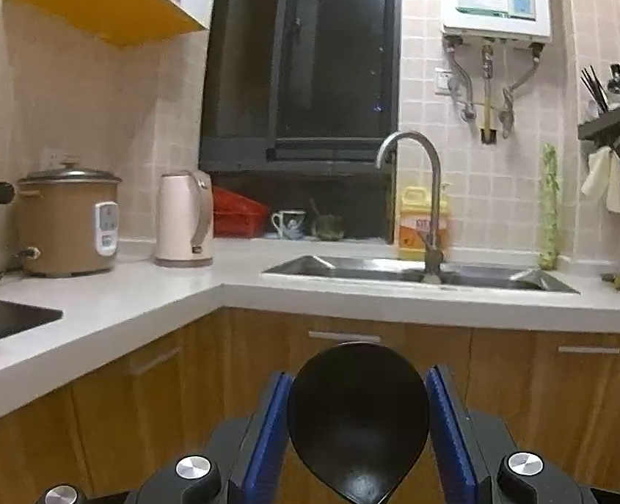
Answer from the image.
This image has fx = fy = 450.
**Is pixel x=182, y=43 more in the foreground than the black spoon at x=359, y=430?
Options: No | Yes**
No

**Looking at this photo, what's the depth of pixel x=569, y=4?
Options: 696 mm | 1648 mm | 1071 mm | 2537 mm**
1071 mm

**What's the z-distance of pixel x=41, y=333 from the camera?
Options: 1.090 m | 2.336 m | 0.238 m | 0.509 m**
0.509 m

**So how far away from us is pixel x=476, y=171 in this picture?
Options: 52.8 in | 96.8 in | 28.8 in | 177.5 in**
52.8 in

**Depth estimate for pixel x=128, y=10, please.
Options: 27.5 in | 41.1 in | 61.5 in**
41.1 in

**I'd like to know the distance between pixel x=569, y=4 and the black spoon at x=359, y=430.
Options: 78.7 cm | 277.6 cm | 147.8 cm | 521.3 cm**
147.8 cm

